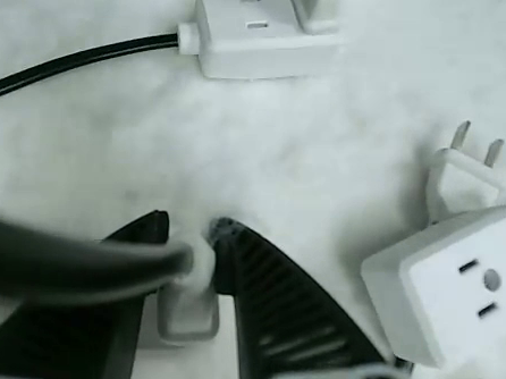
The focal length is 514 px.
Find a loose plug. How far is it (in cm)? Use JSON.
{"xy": [457, 175], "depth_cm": 16.7}
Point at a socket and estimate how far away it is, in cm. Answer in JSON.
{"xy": [471, 284], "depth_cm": 13.7}
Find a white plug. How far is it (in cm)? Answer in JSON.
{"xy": [187, 317], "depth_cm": 12.0}
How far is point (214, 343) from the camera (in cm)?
14.2
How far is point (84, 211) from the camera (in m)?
0.16
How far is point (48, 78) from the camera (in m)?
0.18
